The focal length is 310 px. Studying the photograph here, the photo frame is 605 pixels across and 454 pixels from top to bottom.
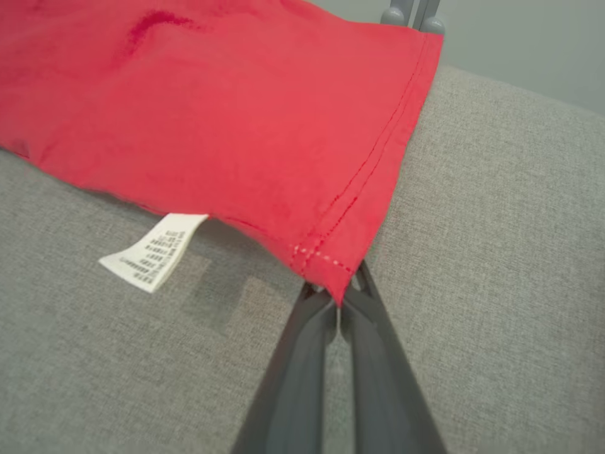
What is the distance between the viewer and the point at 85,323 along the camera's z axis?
16.4 centimetres

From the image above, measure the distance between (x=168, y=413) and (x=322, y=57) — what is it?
0.233 metres

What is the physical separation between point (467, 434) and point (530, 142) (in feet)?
0.663

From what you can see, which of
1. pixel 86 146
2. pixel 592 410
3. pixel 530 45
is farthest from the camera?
pixel 530 45

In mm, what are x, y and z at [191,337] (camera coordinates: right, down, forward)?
(-55, 56, 159)

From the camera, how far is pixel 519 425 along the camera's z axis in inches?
5.49

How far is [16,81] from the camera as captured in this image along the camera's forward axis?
0.731 feet

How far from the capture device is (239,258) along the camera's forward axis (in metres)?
0.175

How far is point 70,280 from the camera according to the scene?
0.173 meters

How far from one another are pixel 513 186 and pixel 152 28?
0.937 feet

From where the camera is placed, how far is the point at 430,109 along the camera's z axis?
0.230 metres

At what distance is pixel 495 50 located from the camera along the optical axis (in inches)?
19.18

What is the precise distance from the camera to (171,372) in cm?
15.4

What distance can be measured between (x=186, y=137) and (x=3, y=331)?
13.9 cm

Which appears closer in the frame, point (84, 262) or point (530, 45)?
point (84, 262)

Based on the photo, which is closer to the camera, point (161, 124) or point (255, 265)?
point (255, 265)

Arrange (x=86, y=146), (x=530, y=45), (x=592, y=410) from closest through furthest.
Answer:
(x=592, y=410) → (x=86, y=146) → (x=530, y=45)

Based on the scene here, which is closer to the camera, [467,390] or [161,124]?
[467,390]

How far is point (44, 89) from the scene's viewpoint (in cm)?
21.9

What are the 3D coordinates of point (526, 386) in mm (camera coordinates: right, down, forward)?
(113, 81, 146)

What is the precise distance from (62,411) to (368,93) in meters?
0.247

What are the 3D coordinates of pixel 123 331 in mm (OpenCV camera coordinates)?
(-90, 53, 161)

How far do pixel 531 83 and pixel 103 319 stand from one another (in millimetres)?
672
